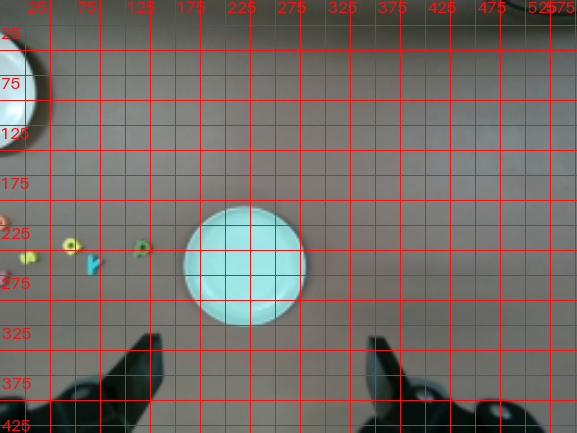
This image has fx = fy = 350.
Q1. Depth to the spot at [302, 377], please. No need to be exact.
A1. 62 centimeters

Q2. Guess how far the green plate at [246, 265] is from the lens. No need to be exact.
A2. 59 centimeters

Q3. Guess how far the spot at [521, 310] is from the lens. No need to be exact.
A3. 61 centimeters

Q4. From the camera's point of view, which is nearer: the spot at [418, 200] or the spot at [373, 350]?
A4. The spot at [373, 350]

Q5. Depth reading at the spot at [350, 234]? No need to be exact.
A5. 60 centimeters

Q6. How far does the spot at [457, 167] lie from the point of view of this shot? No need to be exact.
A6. 59 centimeters

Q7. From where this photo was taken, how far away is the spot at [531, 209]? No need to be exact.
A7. 60 centimeters

